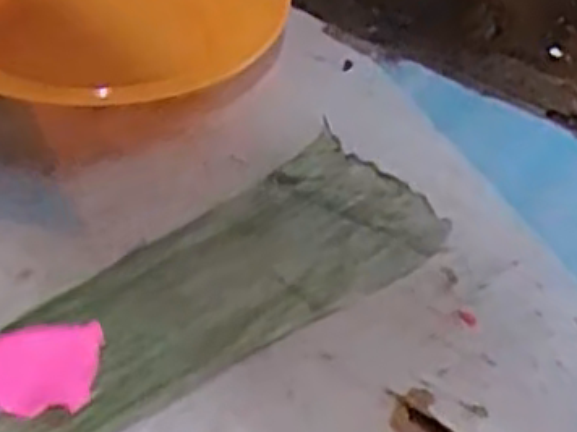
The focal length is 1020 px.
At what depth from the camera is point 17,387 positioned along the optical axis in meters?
0.404

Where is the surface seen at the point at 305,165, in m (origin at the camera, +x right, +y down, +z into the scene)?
(0.008, -0.026, 0.526)

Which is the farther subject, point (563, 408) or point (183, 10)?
point (183, 10)

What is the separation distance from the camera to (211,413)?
0.424 metres

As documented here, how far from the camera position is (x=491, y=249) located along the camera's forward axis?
0.505 m

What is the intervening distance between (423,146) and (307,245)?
102mm

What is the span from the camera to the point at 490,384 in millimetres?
445

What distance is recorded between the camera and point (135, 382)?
43.1 cm

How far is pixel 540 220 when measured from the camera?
20.61 inches

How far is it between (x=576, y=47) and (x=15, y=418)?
528 mm

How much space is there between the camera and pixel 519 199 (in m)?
0.533

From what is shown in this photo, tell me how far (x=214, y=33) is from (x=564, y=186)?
20.8 cm

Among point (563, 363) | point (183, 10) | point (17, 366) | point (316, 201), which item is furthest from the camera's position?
point (183, 10)

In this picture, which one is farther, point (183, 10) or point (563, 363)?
point (183, 10)

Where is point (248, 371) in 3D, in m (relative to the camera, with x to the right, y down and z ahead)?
(-0.017, 0.065, 0.441)

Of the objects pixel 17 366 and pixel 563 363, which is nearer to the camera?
pixel 17 366

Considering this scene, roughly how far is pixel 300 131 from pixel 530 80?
0.316 metres

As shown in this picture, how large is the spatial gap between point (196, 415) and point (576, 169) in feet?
0.821

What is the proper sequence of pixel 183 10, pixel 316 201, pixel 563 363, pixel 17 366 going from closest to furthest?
pixel 17 366 < pixel 563 363 < pixel 316 201 < pixel 183 10

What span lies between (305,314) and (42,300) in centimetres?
11.7

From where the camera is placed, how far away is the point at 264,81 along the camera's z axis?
23.08 inches

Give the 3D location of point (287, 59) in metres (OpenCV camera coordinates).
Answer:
(0.000, -0.092, 0.598)

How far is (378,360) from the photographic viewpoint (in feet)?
1.473
